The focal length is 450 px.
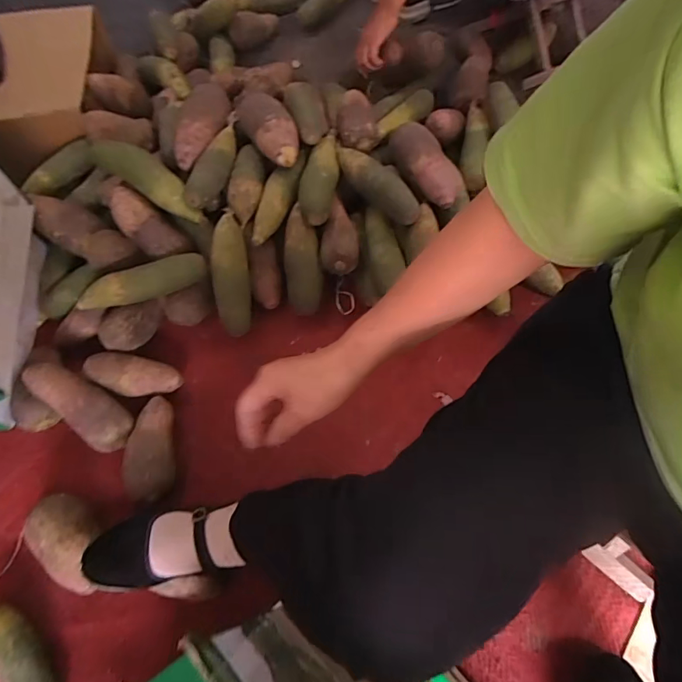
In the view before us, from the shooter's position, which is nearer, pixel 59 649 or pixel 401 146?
pixel 59 649

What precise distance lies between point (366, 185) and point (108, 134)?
48.4 cm

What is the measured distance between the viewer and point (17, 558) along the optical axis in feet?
2.088

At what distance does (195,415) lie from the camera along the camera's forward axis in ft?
2.389

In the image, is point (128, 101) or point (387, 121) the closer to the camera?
point (387, 121)

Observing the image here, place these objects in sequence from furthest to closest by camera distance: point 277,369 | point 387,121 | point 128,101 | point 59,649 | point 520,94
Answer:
point 520,94 → point 128,101 → point 387,121 → point 59,649 → point 277,369

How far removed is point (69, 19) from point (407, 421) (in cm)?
111.7

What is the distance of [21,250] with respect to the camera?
0.699m

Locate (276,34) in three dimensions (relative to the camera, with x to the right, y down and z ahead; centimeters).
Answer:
(-16.6, -78.9, 114.8)

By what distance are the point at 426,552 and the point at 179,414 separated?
0.545m

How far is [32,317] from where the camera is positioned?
0.830 metres

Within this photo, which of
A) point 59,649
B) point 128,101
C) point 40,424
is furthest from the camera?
point 128,101

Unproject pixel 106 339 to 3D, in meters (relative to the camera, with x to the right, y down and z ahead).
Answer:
(-0.388, -0.002, 0.737)

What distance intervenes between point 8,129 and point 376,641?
3.412 feet

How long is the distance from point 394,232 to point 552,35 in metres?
0.743

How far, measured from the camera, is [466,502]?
322mm

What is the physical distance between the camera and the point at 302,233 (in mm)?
740

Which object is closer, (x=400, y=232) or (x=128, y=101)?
(x=400, y=232)

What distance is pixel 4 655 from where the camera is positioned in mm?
556

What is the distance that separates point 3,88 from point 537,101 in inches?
41.70

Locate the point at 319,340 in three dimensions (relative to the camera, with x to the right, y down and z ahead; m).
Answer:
(-0.037, -0.001, 0.783)

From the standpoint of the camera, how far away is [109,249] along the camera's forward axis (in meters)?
0.743

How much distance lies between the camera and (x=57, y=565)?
0.588 metres
